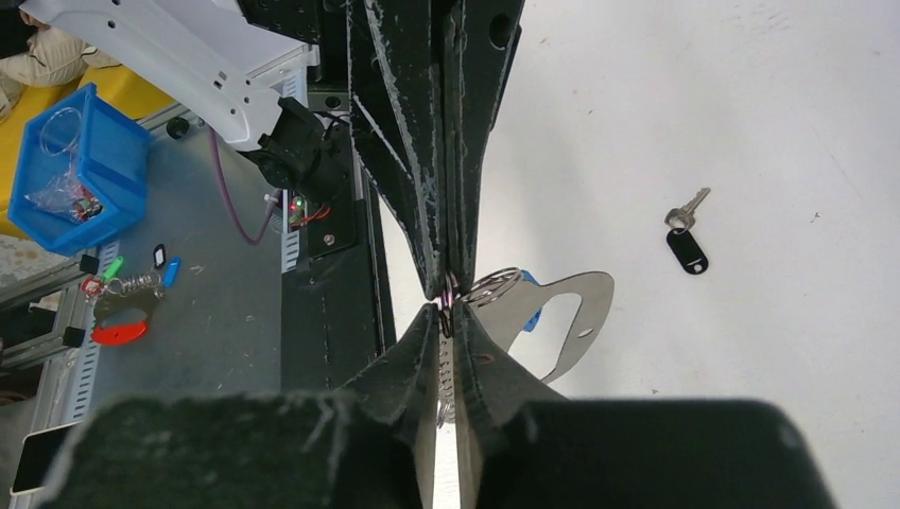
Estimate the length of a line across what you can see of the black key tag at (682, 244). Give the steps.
Physical size ≈ 4.8 cm
Edges: (672, 229), (702, 273)
Apparent size = √((702 − 672)² + (273 − 229)²) = 53 px
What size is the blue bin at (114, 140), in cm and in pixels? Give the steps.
Physical size ≈ 26.3 cm
Edges: (68, 256), (98, 99)
Apparent size = √((98 − 68)² + (256 − 99)²) = 160 px
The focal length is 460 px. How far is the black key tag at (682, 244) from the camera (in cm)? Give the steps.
Distance = focal length × physical size / apparent size = 460 × 4.8 / 53 = 41.7 cm
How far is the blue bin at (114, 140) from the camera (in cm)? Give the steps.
Distance = focal length × physical size / apparent size = 460 × 26.3 / 160 = 75.6 cm
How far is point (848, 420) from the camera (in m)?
0.34
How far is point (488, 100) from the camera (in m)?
0.14
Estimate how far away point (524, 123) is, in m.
0.54
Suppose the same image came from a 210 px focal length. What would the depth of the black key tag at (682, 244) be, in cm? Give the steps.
Distance = focal length × physical size / apparent size = 210 × 4.8 / 53 = 19.0 cm
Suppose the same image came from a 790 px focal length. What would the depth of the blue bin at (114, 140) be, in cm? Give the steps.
Distance = focal length × physical size / apparent size = 790 × 26.3 / 160 = 129.9 cm
